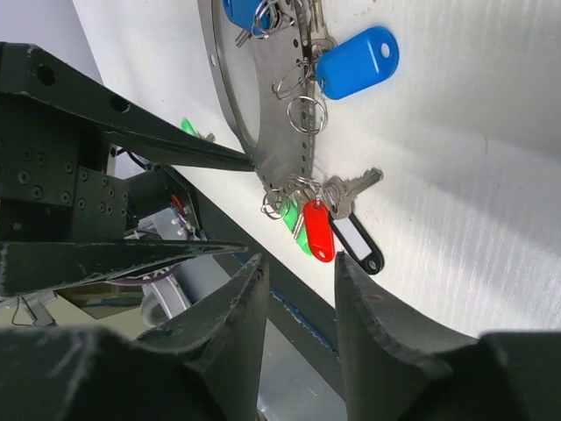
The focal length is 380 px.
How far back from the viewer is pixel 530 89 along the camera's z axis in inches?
4.46

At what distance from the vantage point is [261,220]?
0.346 meters

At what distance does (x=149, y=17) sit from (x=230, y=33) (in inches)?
6.40

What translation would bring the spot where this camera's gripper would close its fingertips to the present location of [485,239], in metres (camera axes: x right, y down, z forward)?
(0.076, -0.007, 0.001)

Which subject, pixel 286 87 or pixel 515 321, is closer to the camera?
pixel 515 321

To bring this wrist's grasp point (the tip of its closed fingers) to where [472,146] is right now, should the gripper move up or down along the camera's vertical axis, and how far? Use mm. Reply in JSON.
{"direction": "up", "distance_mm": 43}

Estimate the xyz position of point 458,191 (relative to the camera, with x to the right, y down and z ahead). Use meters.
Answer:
(0.074, -0.008, 0.152)

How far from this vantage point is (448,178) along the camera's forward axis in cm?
15.4

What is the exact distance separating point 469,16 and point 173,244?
0.164m

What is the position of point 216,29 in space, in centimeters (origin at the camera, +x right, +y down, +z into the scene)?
(-4.4, -12.6, 26.7)

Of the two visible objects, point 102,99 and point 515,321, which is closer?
point 515,321

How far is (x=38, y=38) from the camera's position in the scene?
2.255 feet

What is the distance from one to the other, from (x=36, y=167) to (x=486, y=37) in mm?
184

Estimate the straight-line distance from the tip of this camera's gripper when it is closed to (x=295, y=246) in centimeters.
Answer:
15.8

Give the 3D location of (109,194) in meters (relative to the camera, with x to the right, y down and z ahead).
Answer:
(-0.099, -0.009, 0.225)

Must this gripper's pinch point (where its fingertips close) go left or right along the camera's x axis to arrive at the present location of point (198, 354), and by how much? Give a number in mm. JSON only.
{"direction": "left", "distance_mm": 20}

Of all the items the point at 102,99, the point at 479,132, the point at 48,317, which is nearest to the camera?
the point at 479,132

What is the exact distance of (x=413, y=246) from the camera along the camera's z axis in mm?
189

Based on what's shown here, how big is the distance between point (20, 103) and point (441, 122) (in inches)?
6.73

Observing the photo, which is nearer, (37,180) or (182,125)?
(37,180)

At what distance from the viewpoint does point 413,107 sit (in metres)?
0.154

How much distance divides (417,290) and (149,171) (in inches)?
18.35

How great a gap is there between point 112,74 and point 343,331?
0.613 meters

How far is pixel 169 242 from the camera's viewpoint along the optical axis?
201 mm

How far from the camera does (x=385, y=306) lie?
8.8cm

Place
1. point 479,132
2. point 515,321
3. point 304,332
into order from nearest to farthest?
point 479,132
point 515,321
point 304,332

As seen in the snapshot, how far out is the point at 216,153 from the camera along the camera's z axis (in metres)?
0.215
